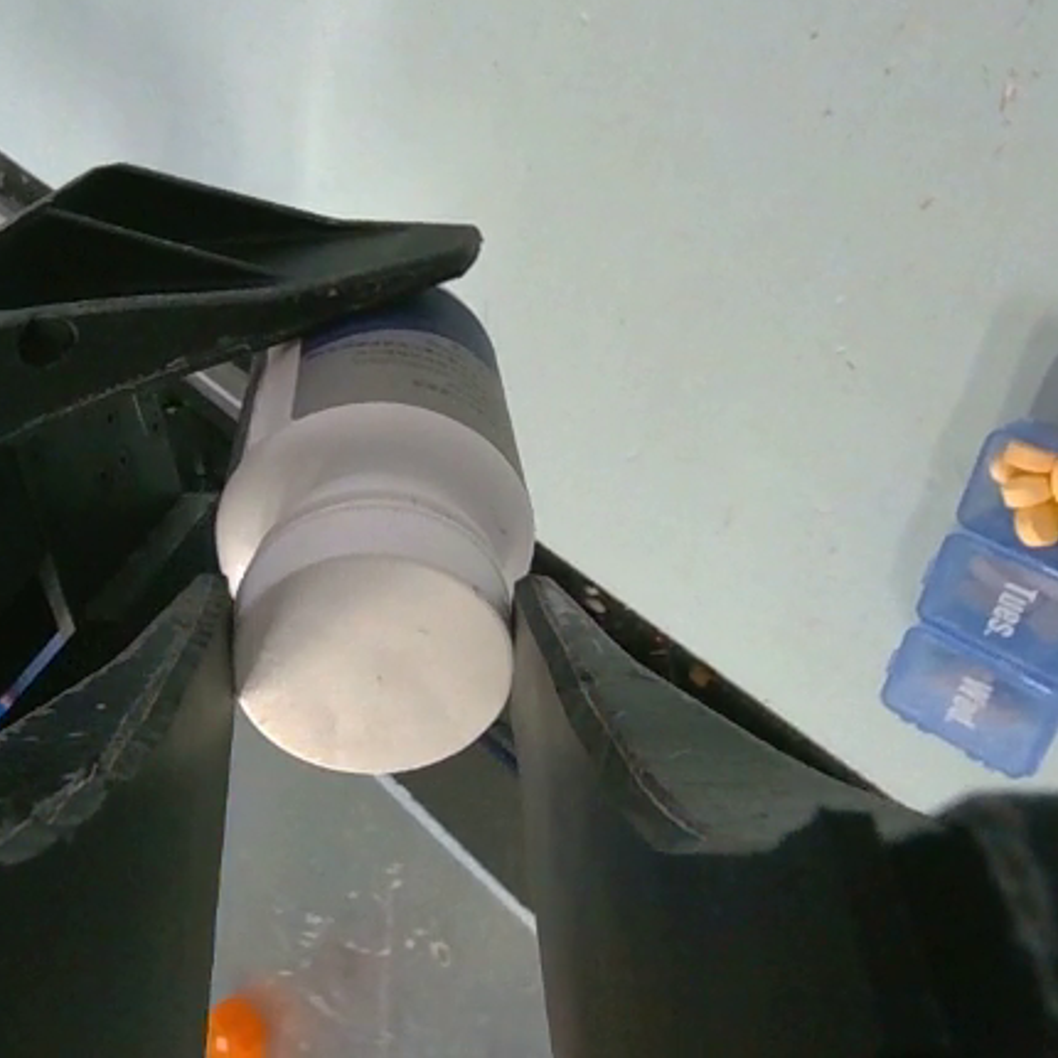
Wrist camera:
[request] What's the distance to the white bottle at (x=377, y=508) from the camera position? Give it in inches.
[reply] 5.5 in.
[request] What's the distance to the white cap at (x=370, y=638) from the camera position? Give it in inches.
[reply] 5.5 in.
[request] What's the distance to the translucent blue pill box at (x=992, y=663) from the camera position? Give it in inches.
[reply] 10.3 in.
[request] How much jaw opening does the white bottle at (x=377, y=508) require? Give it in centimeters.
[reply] 4.8 cm
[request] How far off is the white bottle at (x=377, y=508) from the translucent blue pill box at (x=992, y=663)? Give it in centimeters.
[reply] Just about 20.0 cm.
